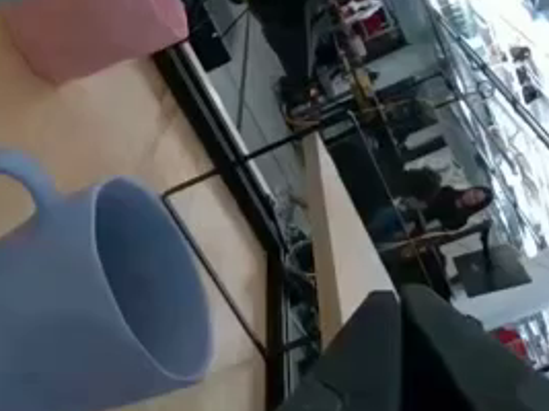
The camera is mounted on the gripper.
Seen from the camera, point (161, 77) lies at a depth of 0.714 m.
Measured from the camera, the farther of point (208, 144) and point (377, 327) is point (208, 144).
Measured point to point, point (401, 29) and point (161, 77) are 3.781 m apart.
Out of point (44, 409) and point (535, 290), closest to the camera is point (44, 409).
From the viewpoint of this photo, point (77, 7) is 0.441 m away.
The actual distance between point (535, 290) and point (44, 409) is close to 3.257 m.
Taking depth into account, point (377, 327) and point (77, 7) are 0.405 m apart.
